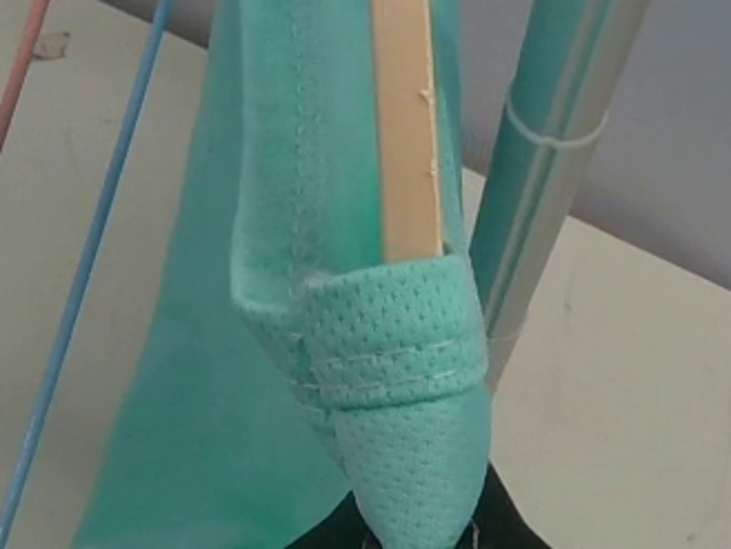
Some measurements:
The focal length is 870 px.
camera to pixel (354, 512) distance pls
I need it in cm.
Pixel (354, 512) lies at roughly 11.0 cm from the camera.
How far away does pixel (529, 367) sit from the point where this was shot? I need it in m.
Pixel (529, 367) is at a depth of 0.543 m.
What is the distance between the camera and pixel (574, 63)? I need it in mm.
The range from the camera to pixel (574, 63) is 162 mm.
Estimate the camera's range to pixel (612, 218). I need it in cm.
From where the picture was taken, pixel (612, 218) is about 59.3 cm away.
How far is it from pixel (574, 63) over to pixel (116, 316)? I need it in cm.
Pixel (574, 63) and pixel (116, 316) are 41.9 cm apart.
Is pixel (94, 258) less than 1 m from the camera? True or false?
True
